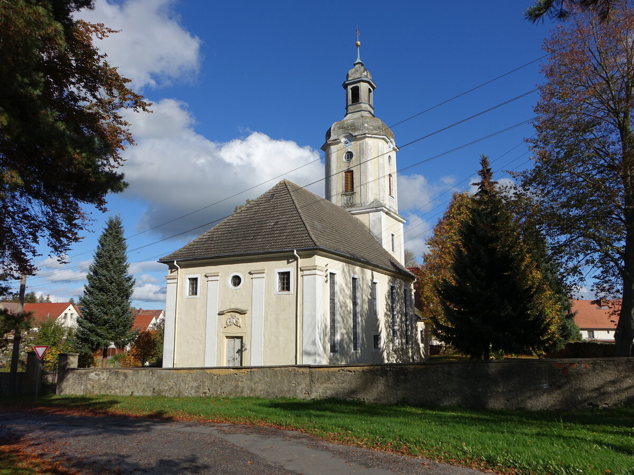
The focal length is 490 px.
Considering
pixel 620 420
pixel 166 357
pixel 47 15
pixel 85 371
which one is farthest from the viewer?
pixel 166 357

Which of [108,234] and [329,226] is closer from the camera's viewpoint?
[329,226]

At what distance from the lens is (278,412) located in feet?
41.2

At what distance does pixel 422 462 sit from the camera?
780cm

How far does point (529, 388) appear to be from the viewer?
12.5 m

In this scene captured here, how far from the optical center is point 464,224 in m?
23.6

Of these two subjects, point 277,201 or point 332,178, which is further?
point 332,178

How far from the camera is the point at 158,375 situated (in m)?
17.8

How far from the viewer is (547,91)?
17516mm

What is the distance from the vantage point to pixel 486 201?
2267cm

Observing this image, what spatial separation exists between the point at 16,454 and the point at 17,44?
22.1 feet

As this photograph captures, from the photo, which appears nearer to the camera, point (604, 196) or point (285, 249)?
point (604, 196)

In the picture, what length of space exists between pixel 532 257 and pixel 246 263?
13.2 metres

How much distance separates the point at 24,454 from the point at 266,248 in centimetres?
1498

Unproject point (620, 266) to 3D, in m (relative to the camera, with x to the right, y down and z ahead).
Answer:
(10.43, 0.99, 16.92)

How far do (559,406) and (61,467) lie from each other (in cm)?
1088

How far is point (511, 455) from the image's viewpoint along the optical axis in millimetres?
7707

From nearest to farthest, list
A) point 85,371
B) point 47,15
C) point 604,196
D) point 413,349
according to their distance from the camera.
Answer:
point 47,15, point 604,196, point 85,371, point 413,349

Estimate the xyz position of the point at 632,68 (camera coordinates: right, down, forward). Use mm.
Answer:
(10249, -5507, 16016)

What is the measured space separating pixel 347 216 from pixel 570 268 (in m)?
16.7

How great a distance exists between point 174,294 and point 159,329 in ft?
70.7

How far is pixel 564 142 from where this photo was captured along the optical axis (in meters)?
17.1

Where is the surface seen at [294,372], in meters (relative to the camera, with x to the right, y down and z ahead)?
(-0.73, 4.26, 15.55)
